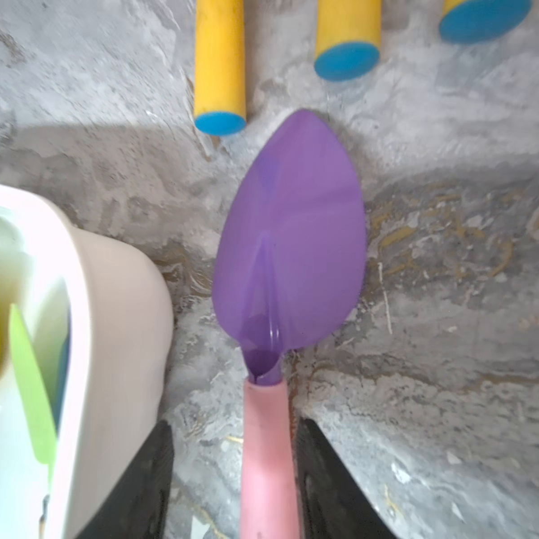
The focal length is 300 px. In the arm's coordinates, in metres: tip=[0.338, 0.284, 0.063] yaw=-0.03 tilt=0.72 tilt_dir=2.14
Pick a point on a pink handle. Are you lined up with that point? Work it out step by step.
Pink handle: pixel (268, 449)
Where the gripper would land, going straight down: (263, 417)
Gap right in the picture ≈ 0.001 m
Gap up in the picture ≈ -0.010 m
Picture right, in the arm's axes = (cos(yaw), sin(yaw)) = (cos(-0.03), sin(-0.03)) = (1.000, -0.030)
Picture up, in the arm's axes = (-sin(yaw), cos(yaw)) = (0.030, 1.000)
Move = gap right · picture right + gap up · picture up = 0.001 · (1.000, -0.030) + (-0.010) · (0.030, 1.000) = (0.001, -0.010) m
Goal = tip + move = (0.338, 0.284) + (0.001, -0.010) = (0.339, 0.274) m
Distance to move = √(0.001² + (-0.010)²) = 0.010 m
Lined up (within 0.02 m)? 0.010 < 0.02, so yes
